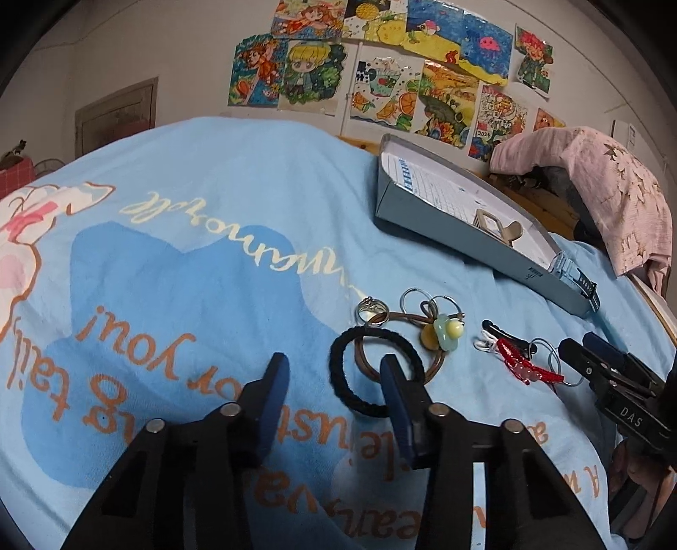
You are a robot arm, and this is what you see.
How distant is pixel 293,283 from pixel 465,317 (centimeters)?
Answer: roughly 13.2 centimeters
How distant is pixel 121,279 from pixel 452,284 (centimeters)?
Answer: roughly 23.3 centimeters
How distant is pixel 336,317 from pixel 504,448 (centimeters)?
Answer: roughly 10.5 centimeters
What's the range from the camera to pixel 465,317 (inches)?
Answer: I'd say 7.3 inches.
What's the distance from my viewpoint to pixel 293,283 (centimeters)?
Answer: Close to 14.7 centimeters.
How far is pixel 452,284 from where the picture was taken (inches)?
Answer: Looks like 8.2 inches.
